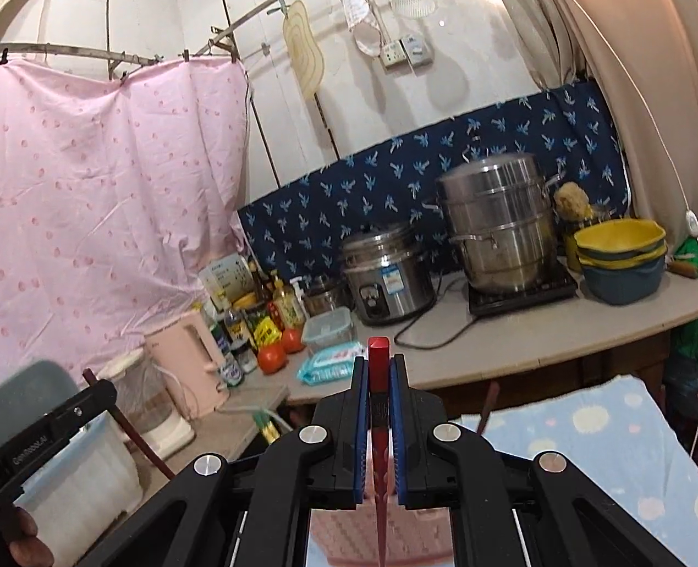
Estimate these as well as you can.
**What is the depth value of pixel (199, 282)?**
That's 1189 mm.

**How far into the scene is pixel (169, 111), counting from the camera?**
Close to 1000 mm.

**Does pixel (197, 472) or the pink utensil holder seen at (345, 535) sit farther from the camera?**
The pink utensil holder seen at (345, 535) is further.

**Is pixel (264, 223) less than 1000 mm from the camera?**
no

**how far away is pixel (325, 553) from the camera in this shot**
Estimated at 318 mm.

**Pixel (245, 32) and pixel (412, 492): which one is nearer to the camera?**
Pixel (412, 492) is nearer the lens.

